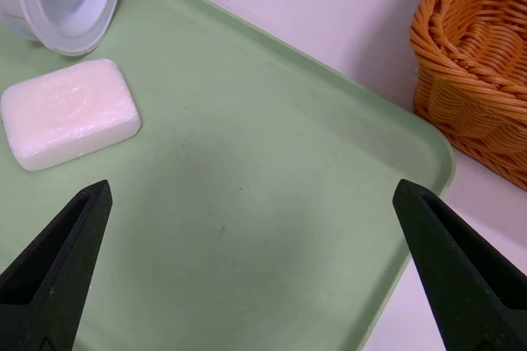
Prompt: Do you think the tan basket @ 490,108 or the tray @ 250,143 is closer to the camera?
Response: tan basket

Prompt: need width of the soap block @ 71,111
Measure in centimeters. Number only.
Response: 8.5

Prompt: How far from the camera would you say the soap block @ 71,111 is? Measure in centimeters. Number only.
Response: 24.7

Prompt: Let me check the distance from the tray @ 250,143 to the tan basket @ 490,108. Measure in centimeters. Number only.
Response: 14.5

